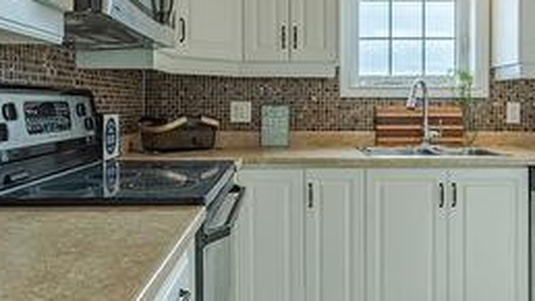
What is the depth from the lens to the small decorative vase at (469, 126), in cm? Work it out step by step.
Opposite edges: (468, 101), (471, 145)
True span across the line of sight ≈ 24.6 cm
Span in pixels = √((471 − 468)² + (145 − 101)²) = 44 px
Focal length ≈ 610 px
Depth = focal length × true span / span in pixels = 610 × 24.6 / 44 = 341.0 cm
